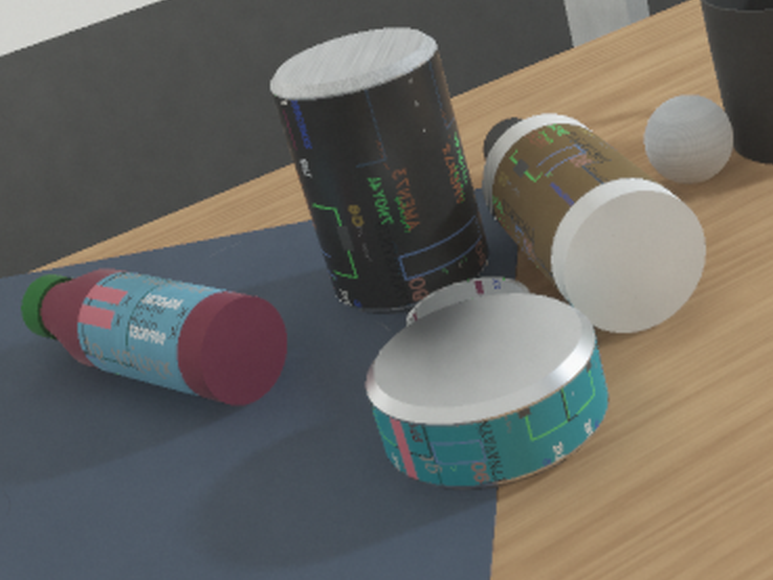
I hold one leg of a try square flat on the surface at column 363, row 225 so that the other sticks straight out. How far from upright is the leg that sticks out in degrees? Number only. 90
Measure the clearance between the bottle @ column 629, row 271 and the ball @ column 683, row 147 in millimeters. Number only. 27
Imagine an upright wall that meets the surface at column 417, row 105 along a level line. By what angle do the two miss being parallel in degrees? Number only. 0
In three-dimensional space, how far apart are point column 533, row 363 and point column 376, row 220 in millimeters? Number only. 138
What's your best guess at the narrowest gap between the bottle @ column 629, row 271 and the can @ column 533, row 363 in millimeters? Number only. 11
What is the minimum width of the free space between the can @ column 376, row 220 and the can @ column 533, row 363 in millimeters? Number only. 66
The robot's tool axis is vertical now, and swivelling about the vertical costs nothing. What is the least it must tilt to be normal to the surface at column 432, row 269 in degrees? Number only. 90
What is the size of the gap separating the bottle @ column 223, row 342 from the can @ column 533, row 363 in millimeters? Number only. 72
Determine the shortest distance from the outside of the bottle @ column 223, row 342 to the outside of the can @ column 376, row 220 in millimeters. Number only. 43
